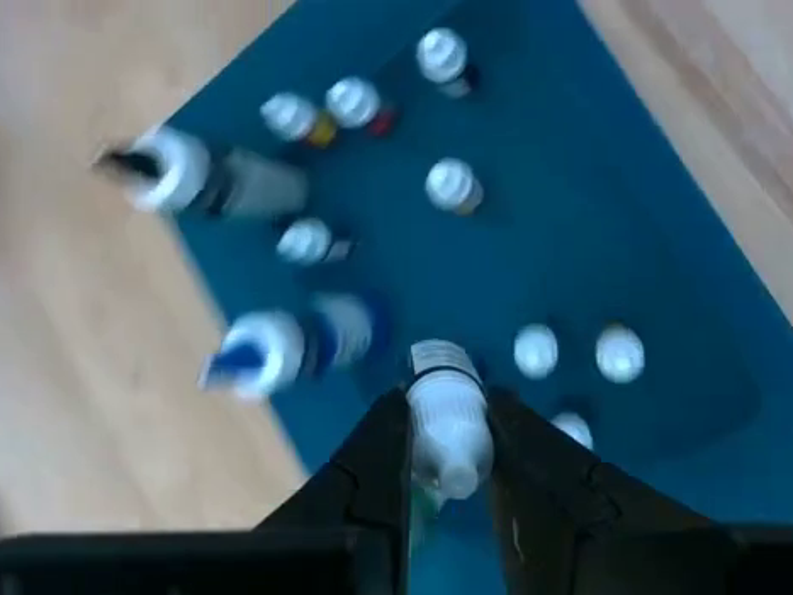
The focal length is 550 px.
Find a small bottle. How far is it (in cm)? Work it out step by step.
Pixel: (294, 119)
Opposite edges: (267, 102), (330, 143)
Apparent span = sqrt((330 - 267)^2 + (143 - 102)^2) = 75 px
Real span ≈ 3.6 cm
Distance = focal length * real span / apparent span = 550 * 3.6 / 75 = 26.4 cm
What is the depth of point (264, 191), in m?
0.26
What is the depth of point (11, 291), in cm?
39.4
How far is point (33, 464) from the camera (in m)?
0.40
